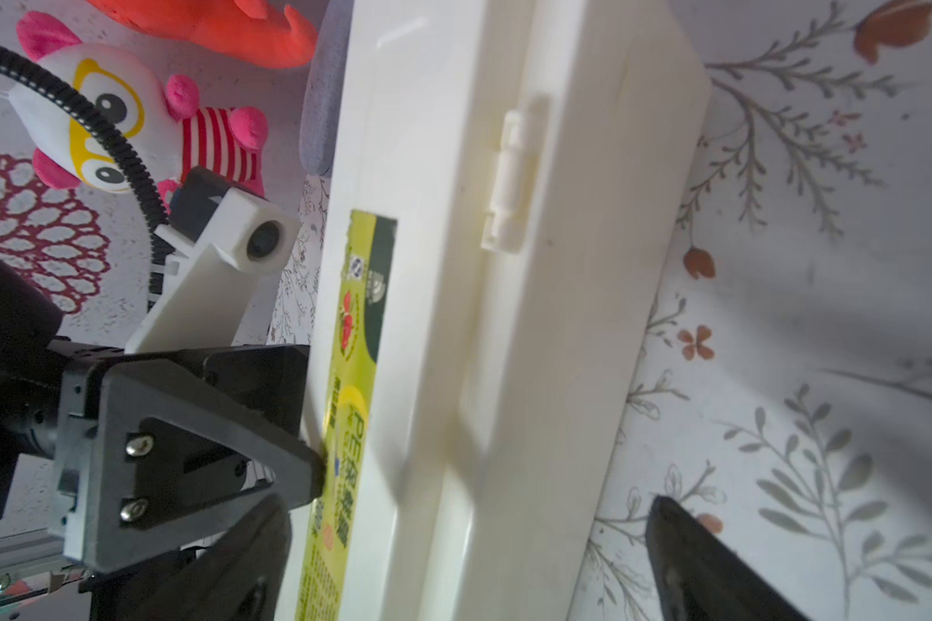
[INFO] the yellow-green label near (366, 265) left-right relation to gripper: left
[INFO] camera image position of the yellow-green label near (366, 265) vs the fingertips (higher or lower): higher
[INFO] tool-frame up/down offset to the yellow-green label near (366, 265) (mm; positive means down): -42
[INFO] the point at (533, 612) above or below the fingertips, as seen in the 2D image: below
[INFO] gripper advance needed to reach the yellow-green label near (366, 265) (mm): 52
